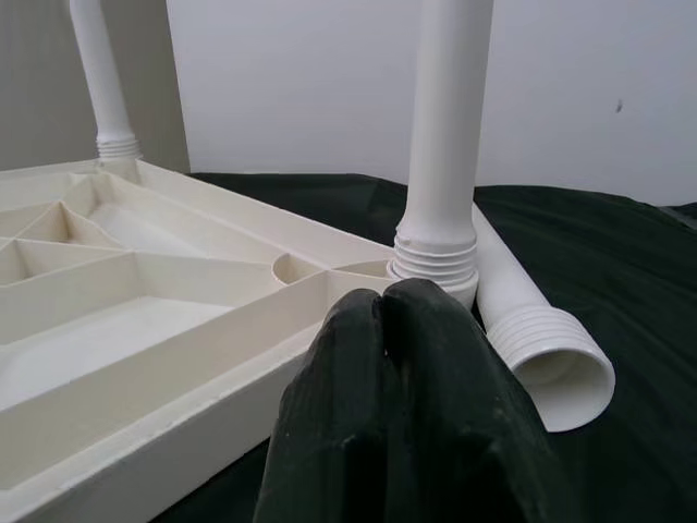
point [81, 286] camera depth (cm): 22.5
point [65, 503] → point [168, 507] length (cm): 3.4
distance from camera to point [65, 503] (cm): 9.8
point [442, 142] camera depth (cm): 16.0
